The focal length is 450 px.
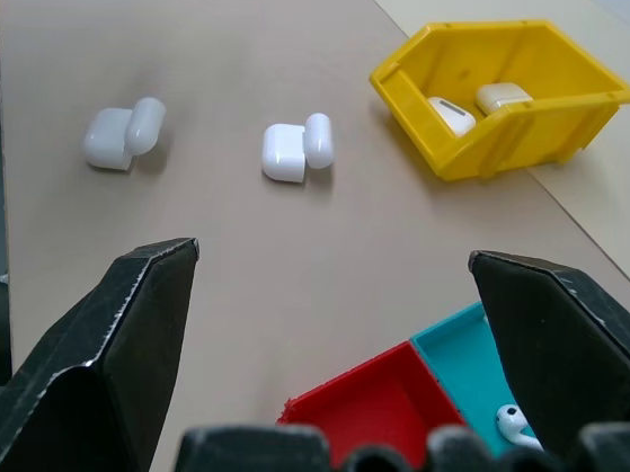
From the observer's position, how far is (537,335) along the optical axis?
0.250 ft

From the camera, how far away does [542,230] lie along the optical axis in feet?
1.076

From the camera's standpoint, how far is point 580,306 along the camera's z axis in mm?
67

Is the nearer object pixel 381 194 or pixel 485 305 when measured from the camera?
pixel 485 305

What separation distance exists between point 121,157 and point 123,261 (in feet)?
0.780

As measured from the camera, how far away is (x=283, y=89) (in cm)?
37.9

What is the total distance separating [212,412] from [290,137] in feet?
0.618

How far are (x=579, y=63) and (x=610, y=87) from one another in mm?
33

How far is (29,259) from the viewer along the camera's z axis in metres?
0.245

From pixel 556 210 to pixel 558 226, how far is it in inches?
0.68

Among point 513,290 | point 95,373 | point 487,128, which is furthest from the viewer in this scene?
point 487,128

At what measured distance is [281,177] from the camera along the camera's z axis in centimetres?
30.9

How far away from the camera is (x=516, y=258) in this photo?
0.293 feet

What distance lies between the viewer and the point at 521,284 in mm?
81

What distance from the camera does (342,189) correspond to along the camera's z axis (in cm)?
32.0

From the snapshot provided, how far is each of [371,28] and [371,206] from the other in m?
0.263

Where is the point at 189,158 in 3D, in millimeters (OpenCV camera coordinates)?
(-89, -55, 313)

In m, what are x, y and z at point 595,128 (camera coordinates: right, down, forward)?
(0.224, -0.086, 0.356)

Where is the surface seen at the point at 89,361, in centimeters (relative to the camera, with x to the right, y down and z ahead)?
(-2.8, 1.6, 5.5)

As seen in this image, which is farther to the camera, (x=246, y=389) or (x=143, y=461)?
(x=246, y=389)

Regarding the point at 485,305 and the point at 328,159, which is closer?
the point at 485,305

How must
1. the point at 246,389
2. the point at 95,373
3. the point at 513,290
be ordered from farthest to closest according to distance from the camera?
the point at 246,389 > the point at 513,290 > the point at 95,373

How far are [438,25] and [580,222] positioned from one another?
189 mm
